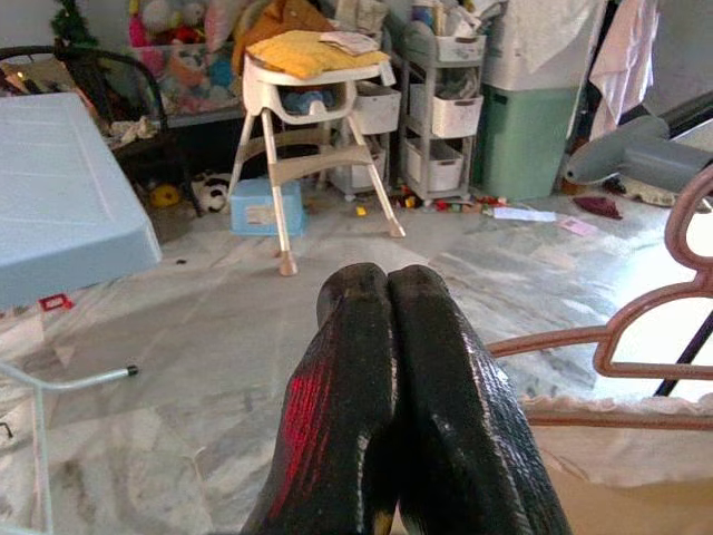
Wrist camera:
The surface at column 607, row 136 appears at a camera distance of 27.1 centimetres.
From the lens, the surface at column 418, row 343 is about 6.8 centimetres away.
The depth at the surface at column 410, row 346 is 6.8 centimetres.
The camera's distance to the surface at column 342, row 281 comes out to 8.7 centimetres.
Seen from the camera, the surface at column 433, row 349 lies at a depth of 6.7 centimetres.
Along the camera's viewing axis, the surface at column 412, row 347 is 6.8 centimetres out.
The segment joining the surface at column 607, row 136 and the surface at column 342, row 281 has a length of 25.3 centimetres.
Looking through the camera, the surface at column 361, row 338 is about 6.6 centimetres away.
